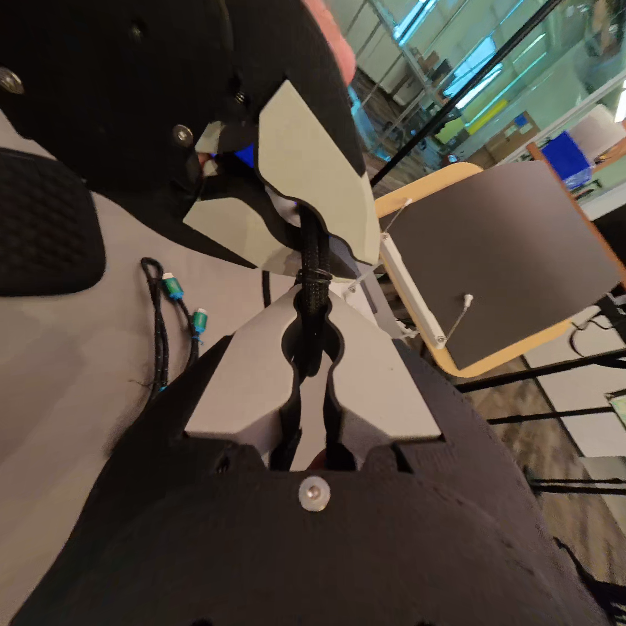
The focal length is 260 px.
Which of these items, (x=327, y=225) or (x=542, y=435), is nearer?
(x=327, y=225)

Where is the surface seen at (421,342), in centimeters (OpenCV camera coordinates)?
(89.4, 24.4, 217.3)

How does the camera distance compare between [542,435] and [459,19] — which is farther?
[459,19]

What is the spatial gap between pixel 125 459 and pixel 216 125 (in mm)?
111

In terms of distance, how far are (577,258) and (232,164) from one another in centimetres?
62.7

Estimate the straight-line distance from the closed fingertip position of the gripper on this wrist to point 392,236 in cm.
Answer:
35.1

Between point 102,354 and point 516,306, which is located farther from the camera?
point 516,306

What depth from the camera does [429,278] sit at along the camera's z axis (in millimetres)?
439

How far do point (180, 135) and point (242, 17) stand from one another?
35 mm

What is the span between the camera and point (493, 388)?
2832mm

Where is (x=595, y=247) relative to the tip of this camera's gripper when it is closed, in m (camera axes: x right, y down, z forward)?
(0.548, -0.112, 0.358)

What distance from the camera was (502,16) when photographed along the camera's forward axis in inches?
170.66

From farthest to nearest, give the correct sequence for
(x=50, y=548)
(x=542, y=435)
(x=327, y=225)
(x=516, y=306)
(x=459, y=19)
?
(x=459, y=19) → (x=542, y=435) → (x=516, y=306) → (x=50, y=548) → (x=327, y=225)

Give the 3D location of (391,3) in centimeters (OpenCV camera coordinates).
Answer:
(126.4, -499.7, 423.5)

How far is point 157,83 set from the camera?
72 mm

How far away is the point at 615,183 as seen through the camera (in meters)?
2.895

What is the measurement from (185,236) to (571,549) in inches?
152.30

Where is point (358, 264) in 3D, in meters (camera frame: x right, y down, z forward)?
(0.121, -0.129, 0.704)

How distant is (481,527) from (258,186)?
12.7 centimetres

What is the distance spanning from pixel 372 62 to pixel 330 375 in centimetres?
639.0

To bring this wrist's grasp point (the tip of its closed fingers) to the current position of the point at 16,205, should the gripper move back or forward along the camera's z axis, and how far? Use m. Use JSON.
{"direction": "forward", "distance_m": 0.131}

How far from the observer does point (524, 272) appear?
0.441 metres

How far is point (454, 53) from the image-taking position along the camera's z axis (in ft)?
15.724

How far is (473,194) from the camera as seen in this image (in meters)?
0.462

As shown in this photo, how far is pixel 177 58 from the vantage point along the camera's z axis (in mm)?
69

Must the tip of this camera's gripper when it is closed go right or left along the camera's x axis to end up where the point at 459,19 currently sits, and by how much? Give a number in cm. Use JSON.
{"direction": "right", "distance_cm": 256.0}

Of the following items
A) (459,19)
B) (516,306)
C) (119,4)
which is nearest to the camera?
(119,4)
